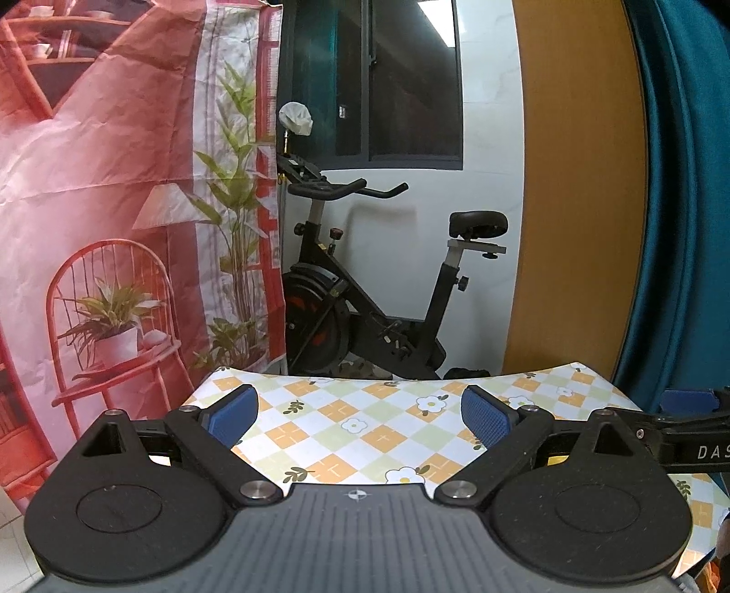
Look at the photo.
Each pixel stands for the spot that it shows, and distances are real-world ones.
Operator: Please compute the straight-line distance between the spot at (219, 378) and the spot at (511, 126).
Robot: The straight-line distance between the spot at (219, 378) and the spot at (511, 126) is 1.363 m.
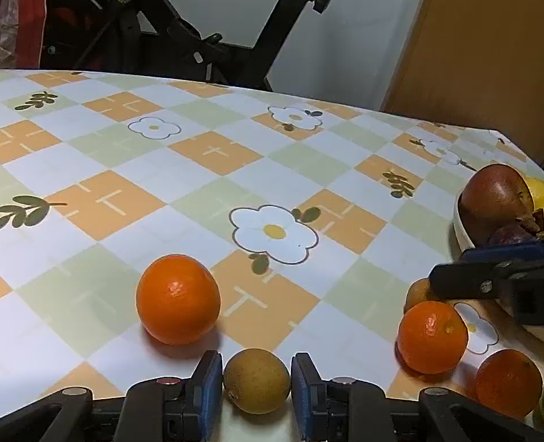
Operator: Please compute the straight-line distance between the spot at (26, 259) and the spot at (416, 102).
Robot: The straight-line distance between the spot at (26, 259) and the spot at (416, 102) is 0.655 m.
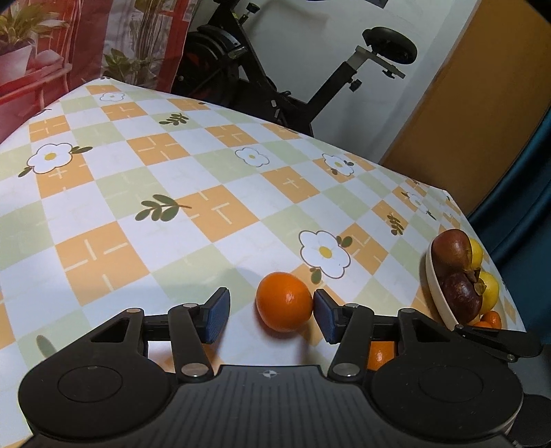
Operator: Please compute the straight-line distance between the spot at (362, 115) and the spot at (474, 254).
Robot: The straight-line distance between the spot at (362, 115) and the spot at (474, 254) is 1.033 m.
